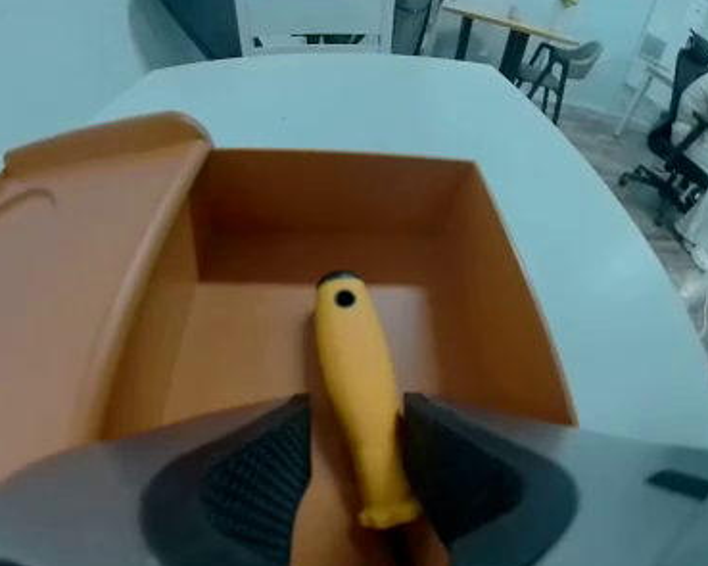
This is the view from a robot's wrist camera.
what depth is the spot at (400, 62) at about 36.1 centimeters
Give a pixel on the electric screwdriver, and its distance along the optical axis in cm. not in the image
Find the box. Give the pixel, then the depth in cm. (327, 196), 13.9 centimeters
